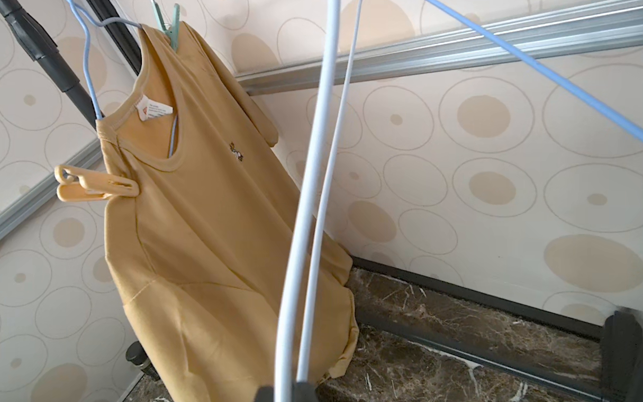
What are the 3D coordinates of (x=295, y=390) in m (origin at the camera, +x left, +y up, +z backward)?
(0.007, -0.043, -0.087)

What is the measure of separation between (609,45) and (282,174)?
43.9cm

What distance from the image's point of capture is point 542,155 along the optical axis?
0.450 meters

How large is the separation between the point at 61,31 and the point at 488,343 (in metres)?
0.918

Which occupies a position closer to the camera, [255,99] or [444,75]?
[444,75]

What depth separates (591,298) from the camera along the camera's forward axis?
1.820 ft

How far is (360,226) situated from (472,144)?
314 millimetres

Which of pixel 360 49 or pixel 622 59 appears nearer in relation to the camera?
pixel 622 59

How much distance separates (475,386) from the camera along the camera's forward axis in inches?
21.50

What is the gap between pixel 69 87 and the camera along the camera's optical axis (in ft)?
1.377

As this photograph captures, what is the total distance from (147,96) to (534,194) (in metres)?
0.486

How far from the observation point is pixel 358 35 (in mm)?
454

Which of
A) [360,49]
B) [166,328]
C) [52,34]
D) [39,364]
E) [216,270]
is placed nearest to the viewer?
[166,328]

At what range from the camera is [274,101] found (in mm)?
626

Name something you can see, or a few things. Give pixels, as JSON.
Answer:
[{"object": "bare white hanger", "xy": [309, 173]}]

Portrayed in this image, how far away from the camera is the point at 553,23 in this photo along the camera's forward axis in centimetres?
33.0

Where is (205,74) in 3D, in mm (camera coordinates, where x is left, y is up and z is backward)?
(171, 171, -500)

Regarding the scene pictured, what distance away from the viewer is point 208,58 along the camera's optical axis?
52.2 centimetres
